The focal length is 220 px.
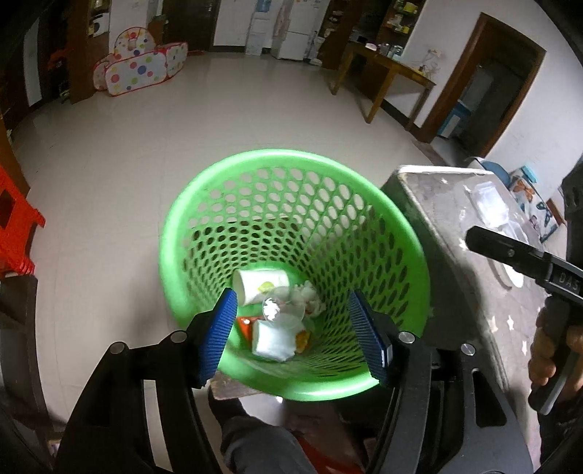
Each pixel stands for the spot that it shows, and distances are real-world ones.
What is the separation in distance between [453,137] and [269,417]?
460.4cm

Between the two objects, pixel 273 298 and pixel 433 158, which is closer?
pixel 273 298

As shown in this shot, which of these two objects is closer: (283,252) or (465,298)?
(465,298)

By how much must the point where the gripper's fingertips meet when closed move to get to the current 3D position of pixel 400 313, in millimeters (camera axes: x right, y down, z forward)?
(115, 50, 82)

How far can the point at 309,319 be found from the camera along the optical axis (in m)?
0.376

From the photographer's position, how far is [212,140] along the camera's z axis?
4.298ft

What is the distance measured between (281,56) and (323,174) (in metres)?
4.272

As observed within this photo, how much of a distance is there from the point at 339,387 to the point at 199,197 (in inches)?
8.05

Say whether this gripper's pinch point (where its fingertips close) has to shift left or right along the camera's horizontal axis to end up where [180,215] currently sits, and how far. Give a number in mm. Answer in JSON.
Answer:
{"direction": "left", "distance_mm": 97}

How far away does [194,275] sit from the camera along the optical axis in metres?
0.207

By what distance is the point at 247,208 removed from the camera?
0.298 meters

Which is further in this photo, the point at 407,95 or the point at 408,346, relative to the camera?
the point at 407,95

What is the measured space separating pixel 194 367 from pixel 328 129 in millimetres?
1971

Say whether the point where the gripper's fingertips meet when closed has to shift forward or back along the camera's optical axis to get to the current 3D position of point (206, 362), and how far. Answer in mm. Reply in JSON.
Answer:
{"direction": "back", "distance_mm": 62}

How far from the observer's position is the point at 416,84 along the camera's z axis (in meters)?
2.017

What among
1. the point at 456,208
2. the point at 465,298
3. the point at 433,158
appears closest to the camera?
the point at 465,298

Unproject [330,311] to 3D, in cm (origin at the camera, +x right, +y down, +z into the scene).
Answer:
(6.4, 13.2, 37.2)

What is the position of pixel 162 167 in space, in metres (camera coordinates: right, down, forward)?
(-0.741, -0.379, 1.077)

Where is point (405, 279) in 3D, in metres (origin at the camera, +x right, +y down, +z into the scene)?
(0.127, 0.050, 0.229)

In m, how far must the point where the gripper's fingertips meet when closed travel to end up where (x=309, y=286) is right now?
0.277

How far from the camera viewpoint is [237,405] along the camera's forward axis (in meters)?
0.522

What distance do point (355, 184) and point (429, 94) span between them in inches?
109.09

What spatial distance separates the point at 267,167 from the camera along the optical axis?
26.6 cm

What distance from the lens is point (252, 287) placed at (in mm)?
330

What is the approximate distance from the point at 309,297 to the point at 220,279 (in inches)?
6.14

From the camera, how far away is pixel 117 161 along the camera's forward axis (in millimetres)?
1021

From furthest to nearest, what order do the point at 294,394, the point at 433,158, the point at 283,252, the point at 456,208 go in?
1. the point at 433,158
2. the point at 283,252
3. the point at 456,208
4. the point at 294,394
